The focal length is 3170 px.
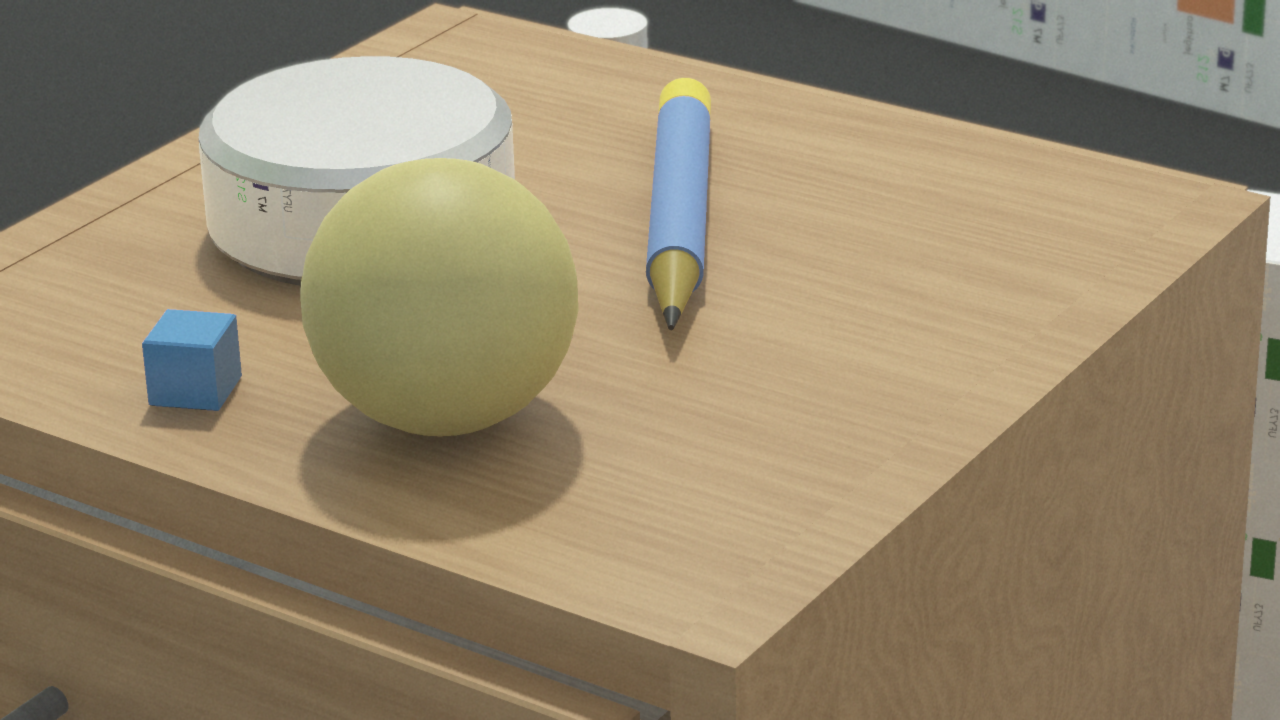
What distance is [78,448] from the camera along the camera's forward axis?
30.37 inches

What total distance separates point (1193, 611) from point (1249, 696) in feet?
0.763

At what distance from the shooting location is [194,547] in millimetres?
928

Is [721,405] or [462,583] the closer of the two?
[462,583]

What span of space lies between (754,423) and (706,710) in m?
0.106

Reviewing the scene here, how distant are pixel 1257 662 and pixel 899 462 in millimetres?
409

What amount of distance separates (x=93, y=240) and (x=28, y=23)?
11.047ft

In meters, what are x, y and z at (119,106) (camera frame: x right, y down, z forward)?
(-0.640, -0.312, 3.898)

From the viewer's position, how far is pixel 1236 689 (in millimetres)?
1129

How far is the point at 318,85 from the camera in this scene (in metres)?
0.876

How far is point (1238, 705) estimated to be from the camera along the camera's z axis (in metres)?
1.132

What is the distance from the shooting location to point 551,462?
0.757 meters

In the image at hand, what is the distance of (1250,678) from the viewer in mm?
1125

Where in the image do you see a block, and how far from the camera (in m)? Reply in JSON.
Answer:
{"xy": [192, 360], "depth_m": 0.778}

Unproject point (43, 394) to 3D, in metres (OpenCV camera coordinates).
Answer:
(-0.149, 0.009, 0.794)

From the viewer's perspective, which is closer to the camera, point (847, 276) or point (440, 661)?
point (440, 661)

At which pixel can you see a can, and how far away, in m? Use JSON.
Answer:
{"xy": [333, 145], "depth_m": 0.839}

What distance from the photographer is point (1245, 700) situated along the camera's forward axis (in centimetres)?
113.0
